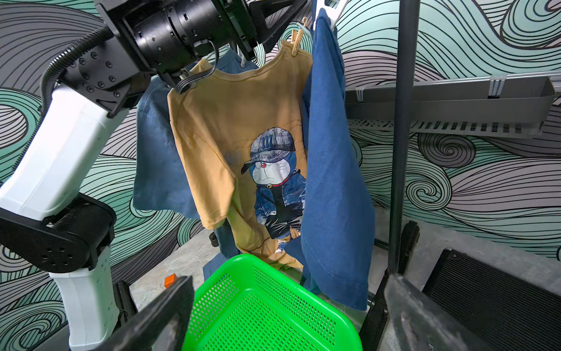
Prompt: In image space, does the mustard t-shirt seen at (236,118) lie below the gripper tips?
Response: No.

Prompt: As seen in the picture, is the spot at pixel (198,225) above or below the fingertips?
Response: Above.

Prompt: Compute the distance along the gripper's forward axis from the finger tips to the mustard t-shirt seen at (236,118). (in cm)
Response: Approximately 37.2 cm.

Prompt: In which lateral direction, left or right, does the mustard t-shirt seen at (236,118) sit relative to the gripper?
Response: Left.

